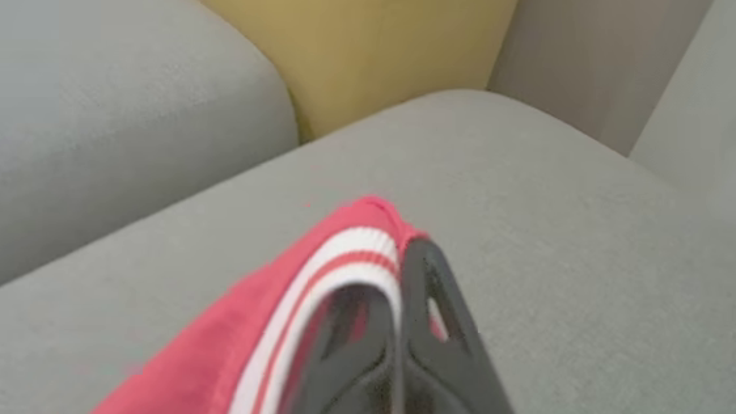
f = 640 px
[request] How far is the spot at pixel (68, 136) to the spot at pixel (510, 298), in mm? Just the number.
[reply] 402
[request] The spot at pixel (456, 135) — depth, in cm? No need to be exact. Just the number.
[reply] 63
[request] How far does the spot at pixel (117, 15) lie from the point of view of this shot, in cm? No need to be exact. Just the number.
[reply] 70
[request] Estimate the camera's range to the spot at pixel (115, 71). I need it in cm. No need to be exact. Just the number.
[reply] 63
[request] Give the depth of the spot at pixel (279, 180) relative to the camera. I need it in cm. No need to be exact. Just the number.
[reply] 53
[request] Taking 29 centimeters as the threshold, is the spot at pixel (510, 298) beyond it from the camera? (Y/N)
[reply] Y
